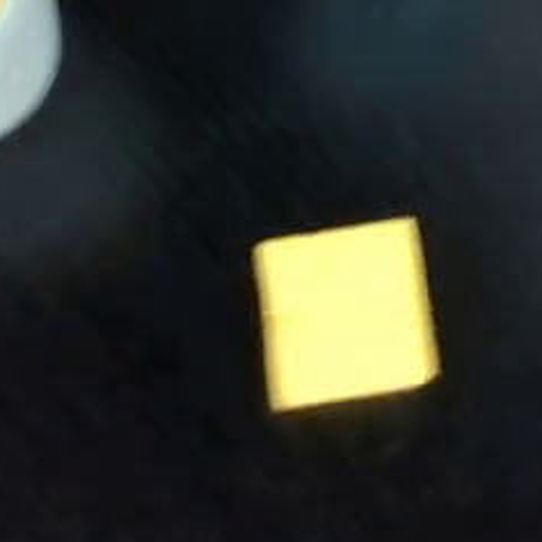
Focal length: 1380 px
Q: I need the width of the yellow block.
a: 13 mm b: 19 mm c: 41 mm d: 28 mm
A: c: 41 mm
